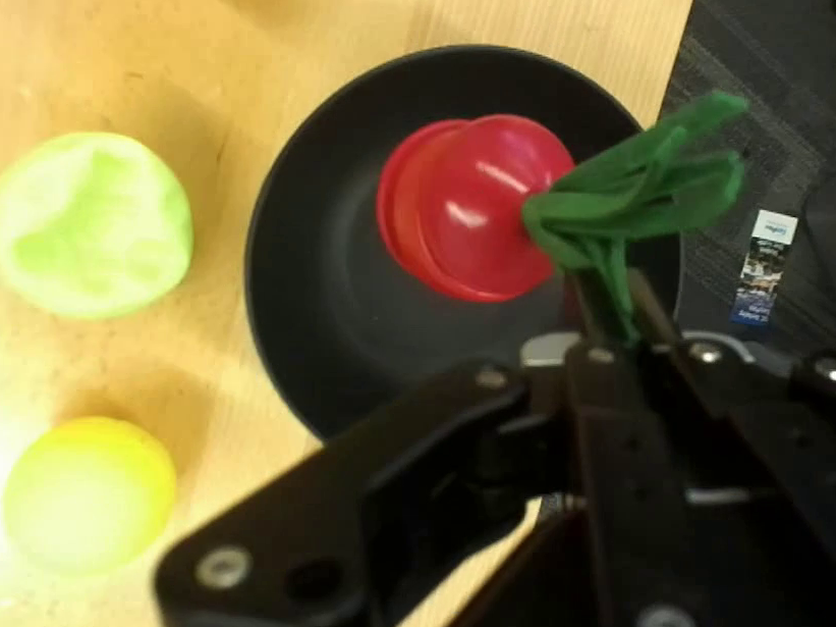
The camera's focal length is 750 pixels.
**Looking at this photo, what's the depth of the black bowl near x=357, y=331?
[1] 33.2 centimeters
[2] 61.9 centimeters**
1

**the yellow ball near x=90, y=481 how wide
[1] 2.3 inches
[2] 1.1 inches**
1

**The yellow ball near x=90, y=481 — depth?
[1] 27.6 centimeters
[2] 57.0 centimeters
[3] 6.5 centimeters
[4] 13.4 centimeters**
1

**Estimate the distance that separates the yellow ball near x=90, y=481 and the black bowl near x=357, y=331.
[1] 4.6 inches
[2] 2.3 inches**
1

